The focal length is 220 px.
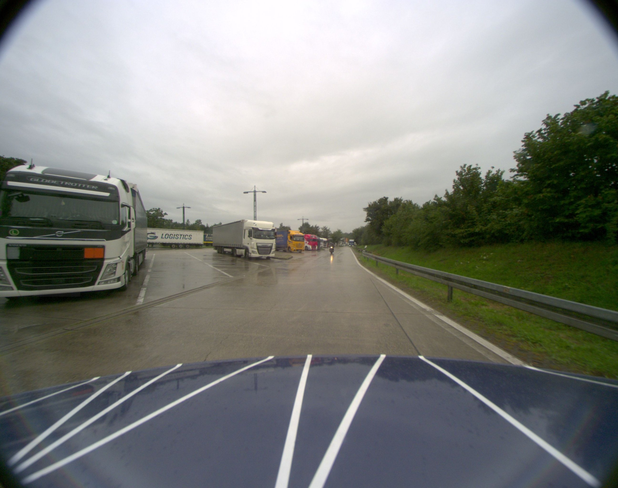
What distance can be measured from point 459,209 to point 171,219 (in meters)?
54.9

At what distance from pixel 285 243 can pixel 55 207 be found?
34005 mm

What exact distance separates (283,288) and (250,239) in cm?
1370

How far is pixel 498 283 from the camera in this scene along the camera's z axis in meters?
7.14

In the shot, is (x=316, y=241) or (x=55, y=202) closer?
(x=55, y=202)

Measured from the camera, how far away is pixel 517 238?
28.2 ft

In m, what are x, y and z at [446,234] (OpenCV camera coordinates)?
(7.44, -0.66, 11.80)

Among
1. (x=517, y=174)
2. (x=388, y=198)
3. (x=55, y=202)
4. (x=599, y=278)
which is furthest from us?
(x=388, y=198)

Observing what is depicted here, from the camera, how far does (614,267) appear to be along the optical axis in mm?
5134

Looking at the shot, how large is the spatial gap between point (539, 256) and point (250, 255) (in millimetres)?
19132

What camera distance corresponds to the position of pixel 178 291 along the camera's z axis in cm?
793

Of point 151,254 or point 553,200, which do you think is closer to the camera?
point 553,200

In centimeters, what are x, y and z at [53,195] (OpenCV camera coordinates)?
(-664, -133, 561)

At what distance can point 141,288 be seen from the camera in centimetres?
833

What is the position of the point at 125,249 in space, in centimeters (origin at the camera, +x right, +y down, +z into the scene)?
(-622, 11, 732)

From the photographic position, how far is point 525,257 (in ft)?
25.0

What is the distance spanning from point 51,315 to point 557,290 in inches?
497

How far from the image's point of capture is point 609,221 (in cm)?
559

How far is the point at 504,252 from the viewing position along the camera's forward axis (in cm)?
873

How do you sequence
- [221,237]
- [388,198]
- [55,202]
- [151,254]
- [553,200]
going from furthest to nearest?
1. [388,198]
2. [221,237]
3. [151,254]
4. [553,200]
5. [55,202]

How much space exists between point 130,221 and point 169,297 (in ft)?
12.3

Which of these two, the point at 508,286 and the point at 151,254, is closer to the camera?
the point at 508,286

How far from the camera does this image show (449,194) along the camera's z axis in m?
11.6
